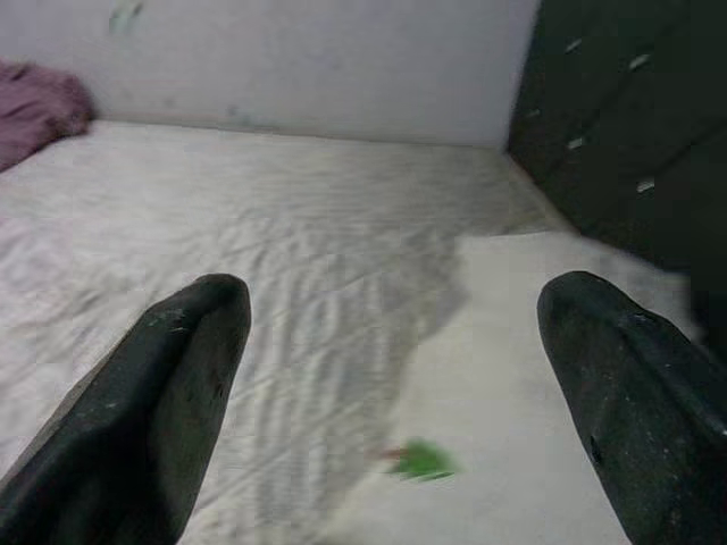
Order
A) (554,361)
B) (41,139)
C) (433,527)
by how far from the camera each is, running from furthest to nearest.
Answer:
(41,139) > (433,527) > (554,361)

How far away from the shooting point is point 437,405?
39.7 centimetres

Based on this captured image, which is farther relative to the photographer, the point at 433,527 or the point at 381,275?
the point at 381,275

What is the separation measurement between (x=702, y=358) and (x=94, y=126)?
152.3cm

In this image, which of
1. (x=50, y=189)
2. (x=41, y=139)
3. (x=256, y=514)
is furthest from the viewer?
(x=41, y=139)

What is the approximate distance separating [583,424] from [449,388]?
33.6 cm

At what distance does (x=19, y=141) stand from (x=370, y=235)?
2.871ft

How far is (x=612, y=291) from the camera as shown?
0.279 ft

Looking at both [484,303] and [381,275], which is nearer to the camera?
[484,303]

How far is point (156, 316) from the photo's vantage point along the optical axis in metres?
0.075

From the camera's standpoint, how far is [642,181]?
764mm

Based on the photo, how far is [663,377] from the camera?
0.206ft

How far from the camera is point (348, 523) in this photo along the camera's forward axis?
331 millimetres

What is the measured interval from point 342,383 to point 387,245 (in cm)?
34.7

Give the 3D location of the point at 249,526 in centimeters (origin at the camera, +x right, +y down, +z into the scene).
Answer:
(-10.8, 23.5, 42.7)

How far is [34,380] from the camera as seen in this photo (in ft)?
1.798

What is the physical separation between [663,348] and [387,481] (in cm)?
31.2

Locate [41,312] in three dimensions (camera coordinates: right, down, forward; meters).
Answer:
(-0.453, 0.057, 0.646)

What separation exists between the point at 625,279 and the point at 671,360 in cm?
53.8

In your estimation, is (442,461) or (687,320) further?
(687,320)

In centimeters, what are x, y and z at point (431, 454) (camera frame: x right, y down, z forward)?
(5.0, 14.0, 35.4)

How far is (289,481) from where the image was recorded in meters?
0.466

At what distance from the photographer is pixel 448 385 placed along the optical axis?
41.4 cm
